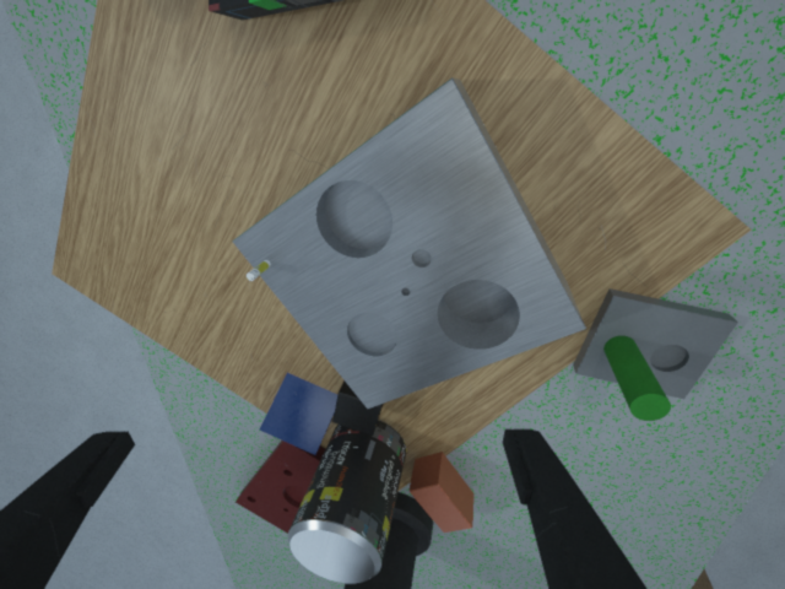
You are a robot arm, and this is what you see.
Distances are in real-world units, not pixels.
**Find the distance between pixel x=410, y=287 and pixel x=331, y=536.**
18.9cm

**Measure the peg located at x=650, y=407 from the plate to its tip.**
5.8cm

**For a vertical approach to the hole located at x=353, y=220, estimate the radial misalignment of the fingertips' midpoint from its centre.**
3.4cm

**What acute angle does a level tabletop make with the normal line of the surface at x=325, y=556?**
90 deg

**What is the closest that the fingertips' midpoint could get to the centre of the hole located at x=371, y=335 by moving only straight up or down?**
6.3cm

